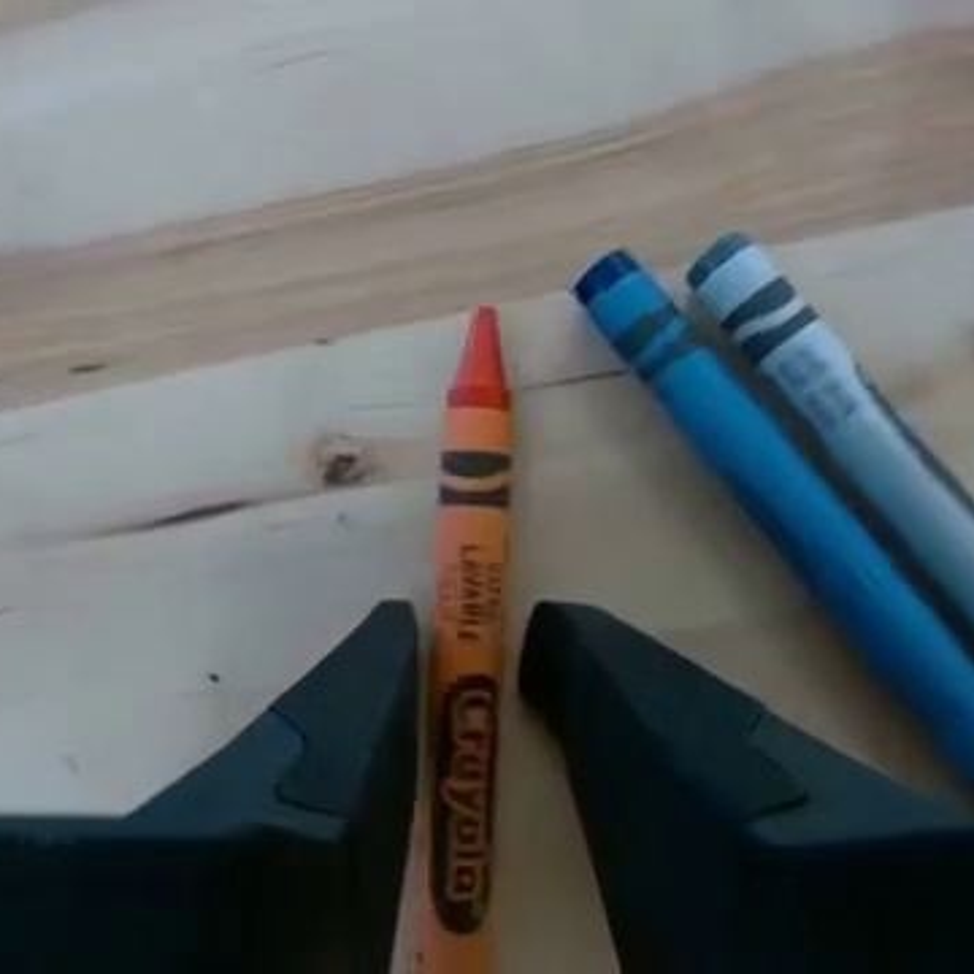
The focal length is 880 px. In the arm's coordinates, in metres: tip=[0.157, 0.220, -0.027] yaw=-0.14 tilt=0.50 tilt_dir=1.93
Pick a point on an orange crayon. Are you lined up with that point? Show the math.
Orange crayon: pixel (469, 664)
Where the gripper would land: (500, 647)
Error right in the image ≈ 0.001 m
Error up in the image ≈ 0.000 m
Image right, in the arm's axes = (cos(yaw), sin(yaw)) = (cos(-0.14), sin(-0.14)) = (0.990, -0.140)
Image up, in the arm's axes = (-sin(yaw), cos(yaw)) = (0.140, 0.990)
Move = error right · image right + error up · image up = 0.001 · (0.990, -0.140) + 0.000 · (0.140, 0.990) = (0.001, 0.000) m
New position = tip + move = (0.157, 0.220) + (0.001, 0.000) = (0.158, 0.220) m
Length of the move = √(0.001² + 0.000²) = 0.001 m
Lined up (within 0.02 m)? 0.001 < 0.02, so yes
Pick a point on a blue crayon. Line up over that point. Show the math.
Blue crayon: pixel (802, 537)
Where the gripper would land: (500, 647)
Error right in the image ≈ 0.033 m
Error up in the image ≈ 0.013 m
Image right, in the arm's axes = (cos(yaw), sin(yaw)) = (cos(-0.14), sin(-0.14)) = (0.990, -0.140)
Image up, in the arm's axes = (-sin(yaw), cos(yaw)) = (0.140, 0.990)
Move = error right · image right + error up · image up = 0.033 · (0.990, -0.140) + 0.013 · (0.140, 0.990) = (0.034, 0.008) m
New position = tip + move = (0.157, 0.220) + (0.034, 0.008) = (0.191, 0.228) m
Length of the move = √(0.034² + 0.008²) = 0.035 m
Lined up before the move (within 0.02 m)? 0.035 ≥ 0.02, so no
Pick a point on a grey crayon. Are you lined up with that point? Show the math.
Grey crayon: pixel (934, 528)
Where the gripper would land: (500, 647)
Error right in the image ≈ 0.045 m
Error up in the image ≈ 0.013 m
Image right, in the arm's axes = (cos(yaw), sin(yaw)) = (cos(-0.14), sin(-0.14)) = (0.990, -0.140)
Image up, in the arm's axes = (-sin(yaw), cos(yaw)) = (0.140, 0.990)
Move = error right · image right + error up · image up = 0.045 · (0.990, -0.140) + 0.013 · (0.140, 0.990) = (0.046, 0.007) m
New position = tip + move = (0.157, 0.220) + (0.046, 0.007) = (0.203, 0.227) m
Length of the move = √(0.046² + 0.007²) = 0.047 m
Lined up (within 0.02 m)? 0.047 ≥ 0.02, so no
